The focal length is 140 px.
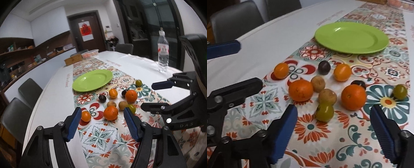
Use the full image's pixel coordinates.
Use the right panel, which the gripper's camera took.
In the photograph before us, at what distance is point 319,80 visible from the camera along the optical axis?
0.23 m

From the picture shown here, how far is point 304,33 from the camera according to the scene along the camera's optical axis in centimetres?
43.5

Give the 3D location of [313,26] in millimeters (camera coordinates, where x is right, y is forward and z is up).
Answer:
(7, 483, 215)

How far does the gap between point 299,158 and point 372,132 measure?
0.11m

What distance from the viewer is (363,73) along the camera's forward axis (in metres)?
0.27

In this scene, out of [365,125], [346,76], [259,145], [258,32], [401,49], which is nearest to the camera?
[259,145]

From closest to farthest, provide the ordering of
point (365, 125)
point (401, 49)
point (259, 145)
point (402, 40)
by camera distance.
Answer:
point (259, 145) → point (365, 125) → point (401, 49) → point (402, 40)

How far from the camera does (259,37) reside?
0.46 metres

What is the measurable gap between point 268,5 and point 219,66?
2.773 feet

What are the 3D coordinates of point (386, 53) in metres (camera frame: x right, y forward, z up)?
(0.203, 0.317, 0.080)

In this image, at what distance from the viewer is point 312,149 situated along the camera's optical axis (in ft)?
0.56

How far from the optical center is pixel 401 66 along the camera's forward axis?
0.893 feet

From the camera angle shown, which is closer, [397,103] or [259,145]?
[259,145]

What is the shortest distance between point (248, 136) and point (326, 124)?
0.12 meters

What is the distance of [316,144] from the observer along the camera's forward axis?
0.18 m

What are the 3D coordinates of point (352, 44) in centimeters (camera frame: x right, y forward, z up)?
(11.5, 35.3, 11.0)

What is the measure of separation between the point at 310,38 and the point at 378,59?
216mm

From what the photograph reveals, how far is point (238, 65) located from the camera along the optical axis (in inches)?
13.26

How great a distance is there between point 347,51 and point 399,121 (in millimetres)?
193

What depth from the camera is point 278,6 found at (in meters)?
1.02

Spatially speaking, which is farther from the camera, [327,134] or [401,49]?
[401,49]

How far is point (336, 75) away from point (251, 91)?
0.16m

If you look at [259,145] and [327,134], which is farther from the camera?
[327,134]
